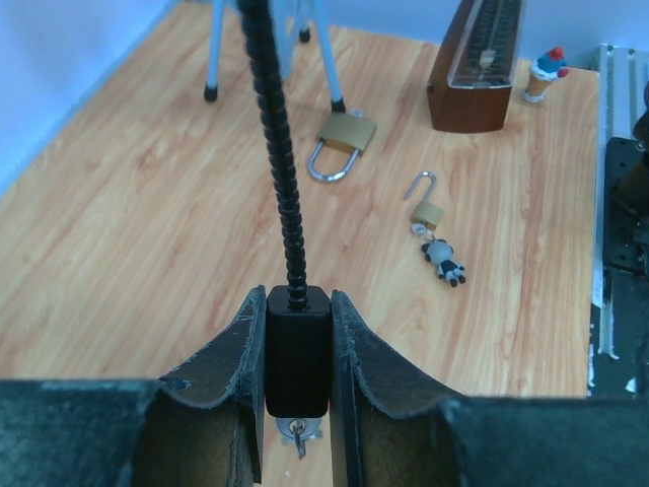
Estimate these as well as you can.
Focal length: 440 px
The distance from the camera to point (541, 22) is 0.70 metres.
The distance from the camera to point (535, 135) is 0.59 metres.
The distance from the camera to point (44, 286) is 0.48 metres.
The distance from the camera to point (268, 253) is 0.50 metres.
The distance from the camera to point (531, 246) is 0.50 metres.
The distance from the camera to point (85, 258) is 0.49 metres.
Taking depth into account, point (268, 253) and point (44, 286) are 0.25 metres apart.
